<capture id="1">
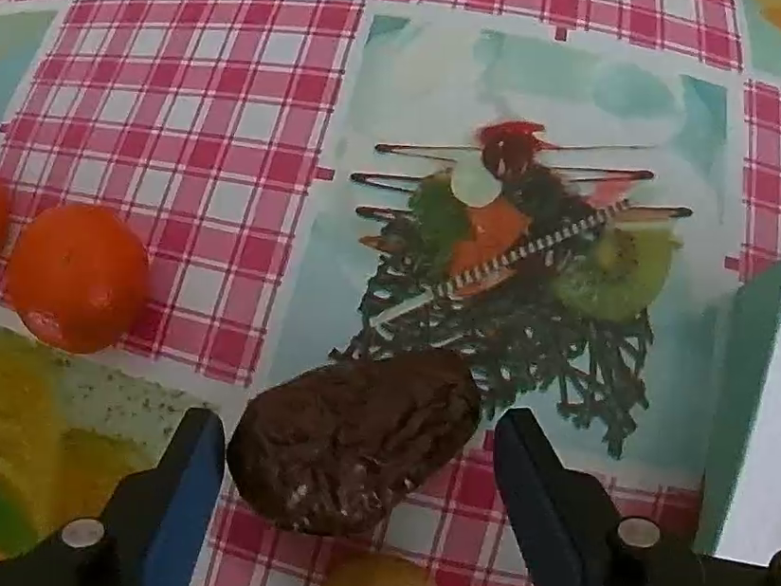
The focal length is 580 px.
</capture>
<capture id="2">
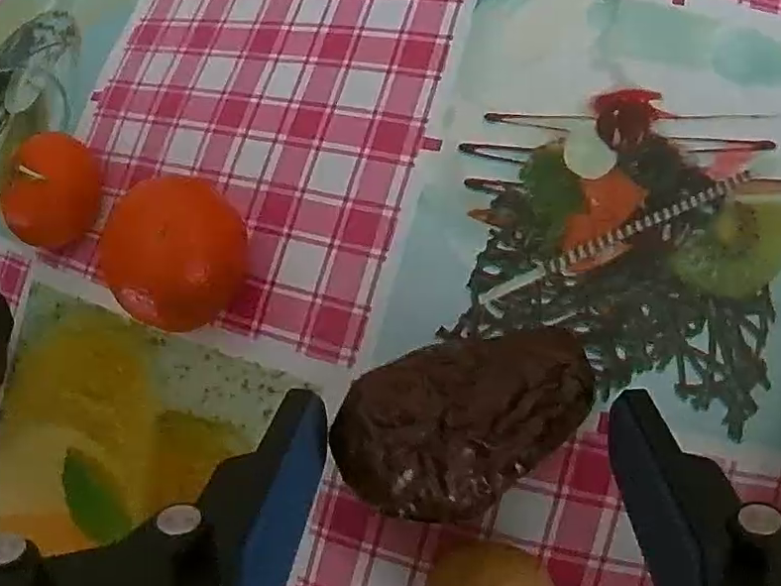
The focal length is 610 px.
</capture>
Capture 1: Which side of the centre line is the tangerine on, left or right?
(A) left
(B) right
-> A
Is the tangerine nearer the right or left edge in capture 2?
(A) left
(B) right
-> A
